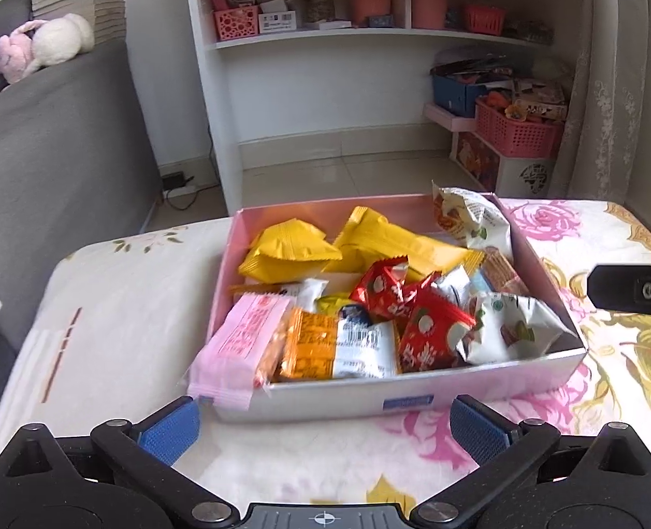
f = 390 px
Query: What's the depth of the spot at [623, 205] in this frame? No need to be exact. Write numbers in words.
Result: thirty-four inches
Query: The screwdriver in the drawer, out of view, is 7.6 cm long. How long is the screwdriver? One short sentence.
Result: The screwdriver is 7.6 cm long.
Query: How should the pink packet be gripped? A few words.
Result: Gently, without crushing it
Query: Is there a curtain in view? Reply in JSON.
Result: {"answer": "yes"}
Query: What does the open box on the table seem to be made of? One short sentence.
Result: It seems to be made of cardboard.
